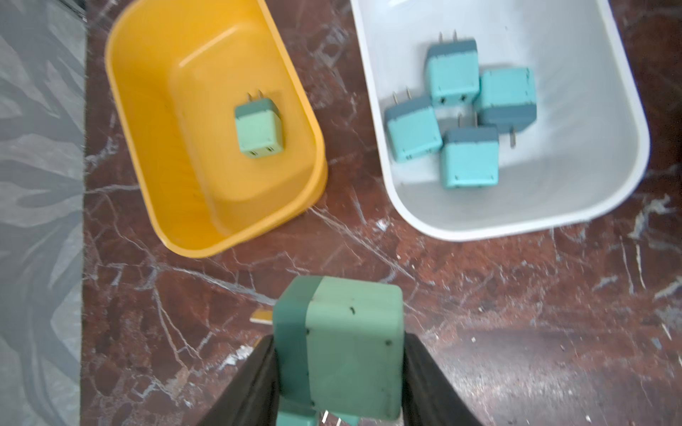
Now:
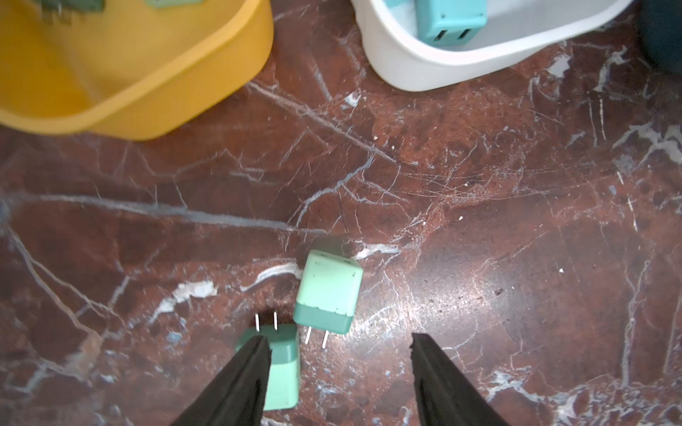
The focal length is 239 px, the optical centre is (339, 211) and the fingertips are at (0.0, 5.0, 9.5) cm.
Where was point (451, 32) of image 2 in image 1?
[466, 186]
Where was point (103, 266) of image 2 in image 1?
[198, 321]
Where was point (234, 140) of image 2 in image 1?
[292, 246]
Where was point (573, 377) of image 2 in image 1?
out of view
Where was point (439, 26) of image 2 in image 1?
[453, 184]
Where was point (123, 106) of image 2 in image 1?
[239, 240]
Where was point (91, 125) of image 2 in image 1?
[218, 251]
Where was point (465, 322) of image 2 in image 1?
out of view
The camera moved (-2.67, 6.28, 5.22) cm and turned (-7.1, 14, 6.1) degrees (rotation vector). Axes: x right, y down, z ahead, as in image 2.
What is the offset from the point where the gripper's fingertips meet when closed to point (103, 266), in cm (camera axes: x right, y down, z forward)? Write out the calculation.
In image 1: (198, 321)
Lens distortion: small, but non-square pixels can throw off triangulation
Depth ≈ 17.8 cm
Right of the camera ≈ -17.6 cm
Down from the camera ≈ 3.9 cm
From the fingertips = (right, down, depth) − fingertips = (-17.6, 3.9, 17.8) − (0.0, 5.0, 9.5) = (-17.6, -1.1, 8.3) cm
Between the fingers? no
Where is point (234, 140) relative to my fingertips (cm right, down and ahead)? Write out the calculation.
In image 1: (292, 246)
Lens distortion: small, but non-square pixels can throw off triangulation
Depth ≈ 18.1 cm
Right of the camera ≈ -8.0 cm
Down from the camera ≈ -5.0 cm
From the fingertips = (right, down, depth) − fingertips = (-8.0, -5.0, 18.1) − (0.0, 5.0, 9.5) = (-8.0, -10.0, 8.6) cm
Between the fingers? no
